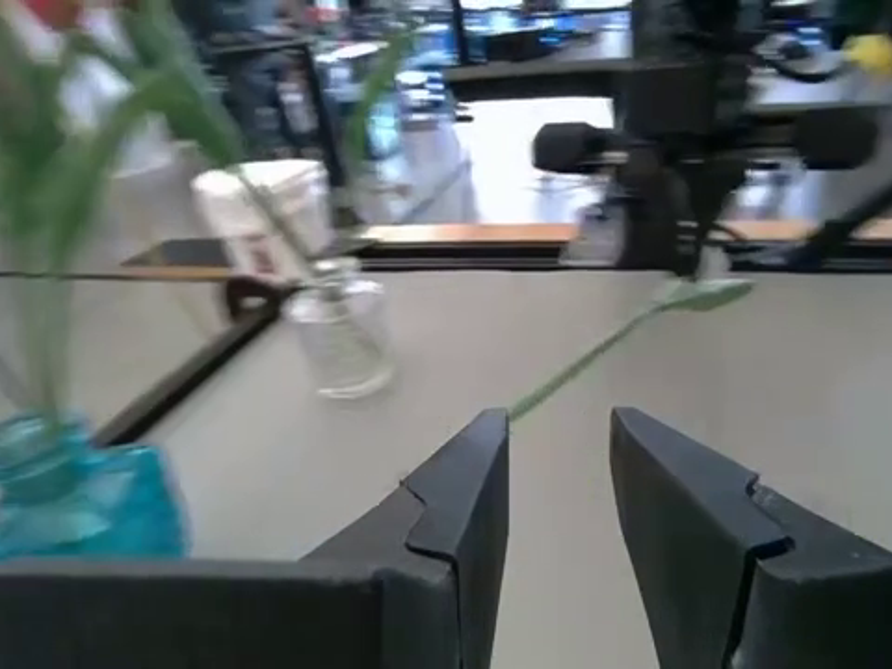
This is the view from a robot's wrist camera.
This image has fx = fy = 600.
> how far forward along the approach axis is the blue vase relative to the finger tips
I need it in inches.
4.7 inches
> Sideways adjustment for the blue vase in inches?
Left: 7.4 inches
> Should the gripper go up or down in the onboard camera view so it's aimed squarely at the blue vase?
Down
